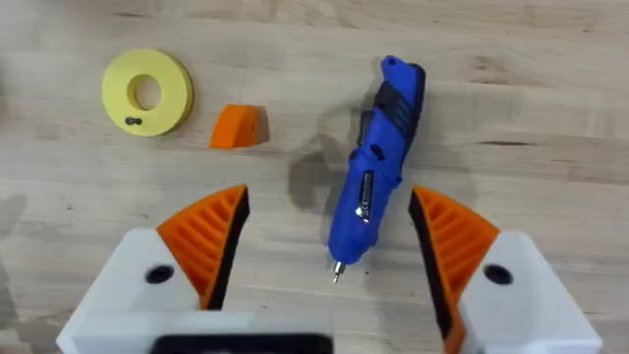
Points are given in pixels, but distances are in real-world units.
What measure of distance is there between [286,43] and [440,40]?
156 millimetres

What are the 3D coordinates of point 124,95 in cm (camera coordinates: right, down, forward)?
(-20.0, -7.8, 36.9)

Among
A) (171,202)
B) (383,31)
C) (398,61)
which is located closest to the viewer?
(398,61)

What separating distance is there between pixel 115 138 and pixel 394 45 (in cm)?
31.3

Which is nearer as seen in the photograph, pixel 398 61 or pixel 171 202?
pixel 398 61

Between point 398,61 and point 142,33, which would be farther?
point 142,33

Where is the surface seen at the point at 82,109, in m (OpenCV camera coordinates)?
(-0.256, -0.067, 0.389)

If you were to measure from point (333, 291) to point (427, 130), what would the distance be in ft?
0.663

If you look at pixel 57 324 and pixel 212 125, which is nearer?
pixel 212 125

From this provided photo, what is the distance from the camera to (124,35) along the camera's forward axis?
377 millimetres

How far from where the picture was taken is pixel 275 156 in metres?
0.384

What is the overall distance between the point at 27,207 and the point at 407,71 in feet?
1.439

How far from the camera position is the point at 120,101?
1.214ft

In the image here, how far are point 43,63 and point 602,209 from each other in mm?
611

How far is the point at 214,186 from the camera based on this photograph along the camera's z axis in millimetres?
392

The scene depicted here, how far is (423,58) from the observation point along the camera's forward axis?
364 millimetres

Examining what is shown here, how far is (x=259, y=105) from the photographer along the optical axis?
0.379m

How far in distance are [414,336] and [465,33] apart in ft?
1.074

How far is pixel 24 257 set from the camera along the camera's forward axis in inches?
16.26

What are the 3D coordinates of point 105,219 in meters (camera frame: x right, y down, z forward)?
(-0.239, 0.054, 0.402)

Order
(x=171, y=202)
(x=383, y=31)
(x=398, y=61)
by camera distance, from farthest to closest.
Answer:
(x=171, y=202)
(x=383, y=31)
(x=398, y=61)

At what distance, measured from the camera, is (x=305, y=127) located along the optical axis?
37.9 centimetres

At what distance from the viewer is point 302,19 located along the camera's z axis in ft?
1.200
